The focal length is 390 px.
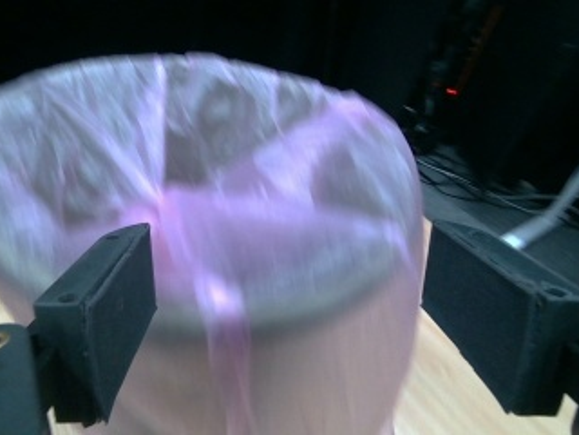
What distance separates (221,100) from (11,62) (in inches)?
47.55

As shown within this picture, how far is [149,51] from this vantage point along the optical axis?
1.329 meters

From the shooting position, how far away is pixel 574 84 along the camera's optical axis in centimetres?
147.1

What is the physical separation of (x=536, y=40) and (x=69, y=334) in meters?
1.857

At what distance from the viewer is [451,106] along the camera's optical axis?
6.594ft

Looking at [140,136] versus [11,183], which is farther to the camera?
[140,136]

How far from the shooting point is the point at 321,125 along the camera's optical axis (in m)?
0.235

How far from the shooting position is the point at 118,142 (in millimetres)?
209

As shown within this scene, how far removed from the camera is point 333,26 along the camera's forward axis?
147.8cm

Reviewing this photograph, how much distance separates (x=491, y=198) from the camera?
190.9 cm

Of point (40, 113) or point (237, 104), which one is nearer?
point (40, 113)

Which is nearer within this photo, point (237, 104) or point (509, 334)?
point (509, 334)

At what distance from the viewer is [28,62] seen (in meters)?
1.124

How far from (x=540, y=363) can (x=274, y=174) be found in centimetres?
16.8

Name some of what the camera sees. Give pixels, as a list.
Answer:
- thin pink plastic bag (228, 225)

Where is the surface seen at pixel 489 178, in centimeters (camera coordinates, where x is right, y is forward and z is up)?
(82.6, 170.0, 16.2)

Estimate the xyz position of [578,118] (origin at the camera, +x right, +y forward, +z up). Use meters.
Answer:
(1.147, 1.657, 0.394)

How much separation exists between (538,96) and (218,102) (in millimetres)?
1575
